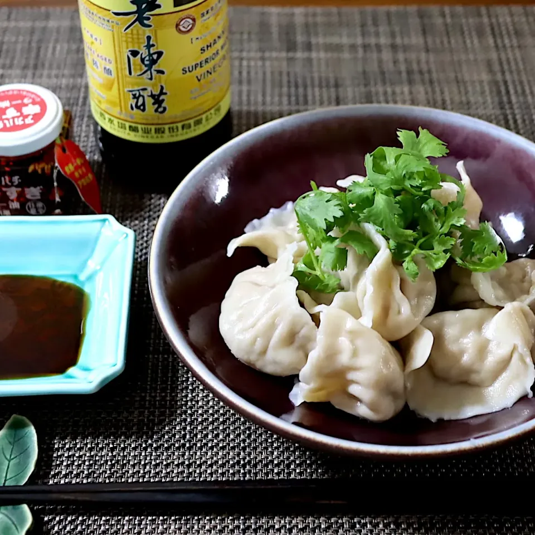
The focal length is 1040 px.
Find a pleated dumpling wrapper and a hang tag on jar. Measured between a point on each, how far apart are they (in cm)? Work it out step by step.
Pleated dumpling wrapper: at (268, 319), depth ≈ 45.6 cm
Hang tag on jar: at (78, 172), depth ≈ 53.9 cm
Difference across the image ≈ 12.2 cm
Depth difference = 53.9 - 45.6 = 8.3 cm
Straight-line distance = √(difference across the image² + depth difference²) = √(12.2² + 8.3²) = 14.8 cm
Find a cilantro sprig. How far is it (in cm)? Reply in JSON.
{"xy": [393, 217], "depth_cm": 44.2}
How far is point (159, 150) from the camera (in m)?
0.56
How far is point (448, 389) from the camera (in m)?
0.45
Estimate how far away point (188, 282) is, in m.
0.48
